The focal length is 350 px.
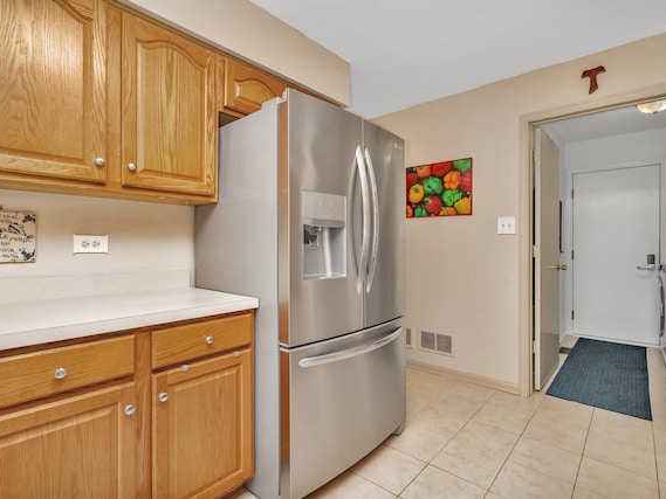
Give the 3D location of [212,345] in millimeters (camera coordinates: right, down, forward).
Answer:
(-481, 385, 1402)

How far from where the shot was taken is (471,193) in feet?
9.05

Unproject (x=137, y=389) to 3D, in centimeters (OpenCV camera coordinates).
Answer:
(-67, 49, 122)

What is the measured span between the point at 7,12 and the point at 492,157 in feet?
9.02

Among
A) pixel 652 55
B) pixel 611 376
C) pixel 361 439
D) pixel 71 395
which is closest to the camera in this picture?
pixel 71 395

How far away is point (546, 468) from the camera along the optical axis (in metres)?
1.71

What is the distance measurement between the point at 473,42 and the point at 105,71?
79.0 inches

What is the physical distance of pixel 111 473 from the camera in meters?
1.17

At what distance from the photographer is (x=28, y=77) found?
125 centimetres

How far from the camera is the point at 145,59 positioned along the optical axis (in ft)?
4.93

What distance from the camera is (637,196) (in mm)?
3693

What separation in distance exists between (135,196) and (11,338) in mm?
847

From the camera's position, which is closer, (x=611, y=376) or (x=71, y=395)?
(x=71, y=395)

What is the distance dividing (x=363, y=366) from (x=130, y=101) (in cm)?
157

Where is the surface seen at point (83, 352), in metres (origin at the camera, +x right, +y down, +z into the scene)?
(-0.77, 0.32, 1.10)

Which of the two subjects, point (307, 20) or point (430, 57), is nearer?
point (307, 20)

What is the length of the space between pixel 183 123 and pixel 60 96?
1.45 feet

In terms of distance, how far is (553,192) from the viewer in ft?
9.78

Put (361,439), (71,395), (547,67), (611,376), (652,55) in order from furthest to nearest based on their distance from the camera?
(611,376) > (547,67) > (652,55) > (361,439) > (71,395)

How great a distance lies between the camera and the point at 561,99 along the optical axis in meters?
2.33

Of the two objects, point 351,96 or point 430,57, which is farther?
point 351,96

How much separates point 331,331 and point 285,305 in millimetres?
272

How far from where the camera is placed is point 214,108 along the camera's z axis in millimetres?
1738
